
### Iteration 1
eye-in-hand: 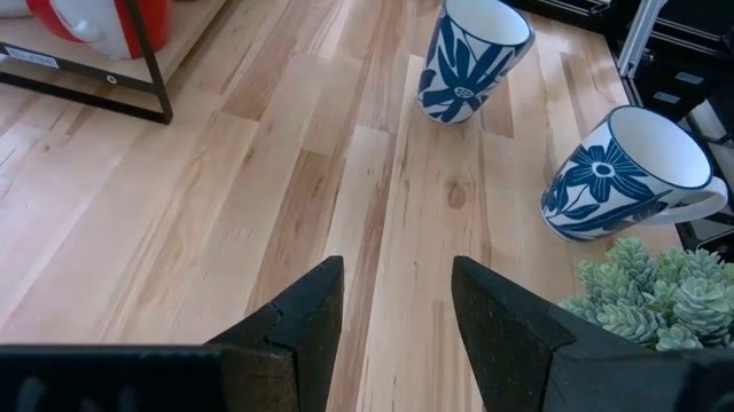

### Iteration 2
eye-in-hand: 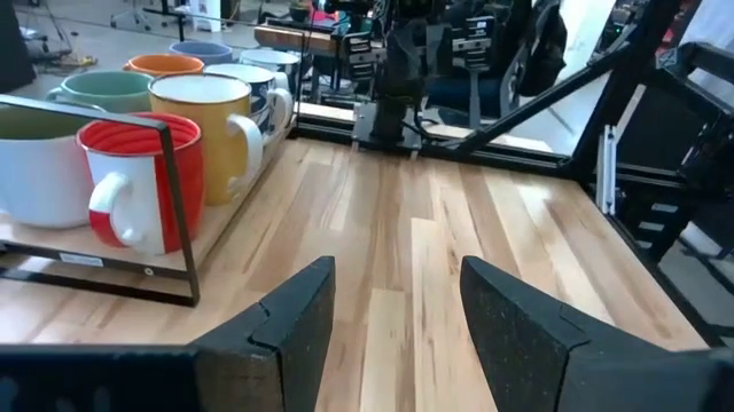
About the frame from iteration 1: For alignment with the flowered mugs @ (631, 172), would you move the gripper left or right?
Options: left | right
right
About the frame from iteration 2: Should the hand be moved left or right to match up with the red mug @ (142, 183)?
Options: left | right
left
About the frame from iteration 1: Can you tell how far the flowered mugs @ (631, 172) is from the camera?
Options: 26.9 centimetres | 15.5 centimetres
26.9 centimetres
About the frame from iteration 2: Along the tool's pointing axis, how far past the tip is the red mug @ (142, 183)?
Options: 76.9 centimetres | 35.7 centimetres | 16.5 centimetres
16.5 centimetres
